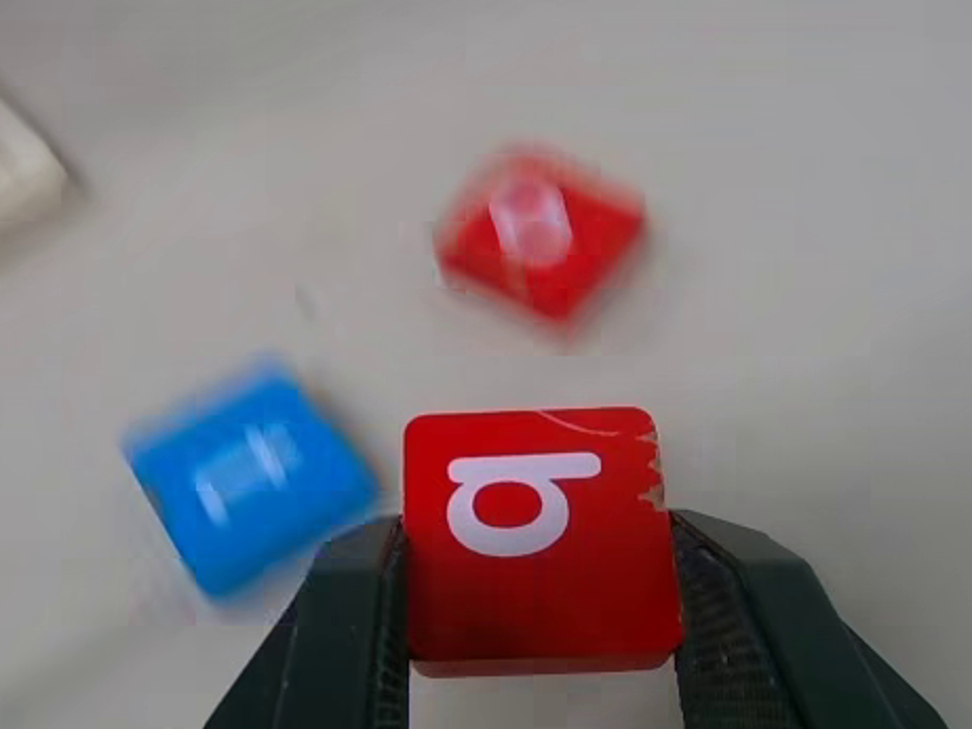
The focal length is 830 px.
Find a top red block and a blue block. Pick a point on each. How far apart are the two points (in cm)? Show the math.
Top red block: pixel (538, 230), depth ≈ 15.2 cm
Blue block: pixel (247, 477), depth ≈ 13.2 cm
Gap in the image plane ≈ 6.6 cm
Depth gap = 15.2 − 13.2 = 2.0 cm
Distance = √(gap in the image plane² + depth gap²) = √(6.6² + 2.0²) = 6.9 cm
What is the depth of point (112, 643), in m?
0.134
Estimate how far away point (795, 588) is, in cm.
7.5
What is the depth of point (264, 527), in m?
0.129
